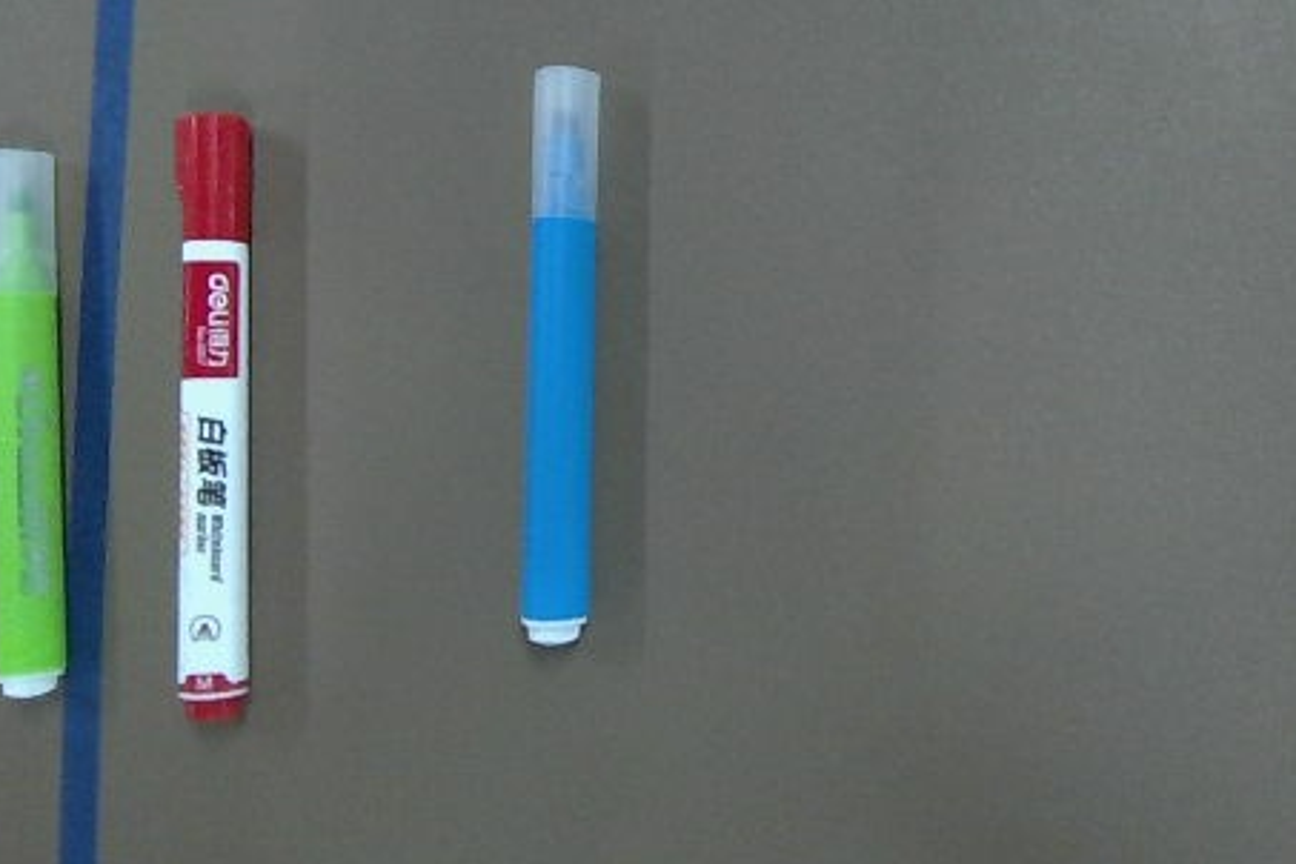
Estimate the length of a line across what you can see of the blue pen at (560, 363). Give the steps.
True size ≈ 13.4 cm
Edge pixels: (554, 645), (568, 67)
Size in the image = √((568 - 554)² + (645 - 67)²) = 578 px
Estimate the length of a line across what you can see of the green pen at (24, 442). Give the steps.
True size ≈ 13.3 cm
Edge pixels: (19, 149), (29, 695)
Size in the image = √((29 - 19)² + (695 - 149)²) = 546 px
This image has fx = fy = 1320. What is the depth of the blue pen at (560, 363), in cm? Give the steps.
Depth = focal length × true size / size in the image = 1320 × 13.4 / 578 = 30.6 cm
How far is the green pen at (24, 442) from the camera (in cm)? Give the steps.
Depth = focal length × true size / size in the image = 1320 × 13.3 / 546 = 32.2 cm
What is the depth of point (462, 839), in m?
0.31
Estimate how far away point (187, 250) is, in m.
0.32
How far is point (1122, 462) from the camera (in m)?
0.30
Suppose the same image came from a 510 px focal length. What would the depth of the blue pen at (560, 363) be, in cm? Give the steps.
Depth = focal length × true size / size in the image = 510 × 13.4 / 578 = 11.8 cm
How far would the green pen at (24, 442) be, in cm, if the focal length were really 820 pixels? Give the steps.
Depth = focal length × true size / size in the image = 820 × 13.3 / 546 = 20.0 cm
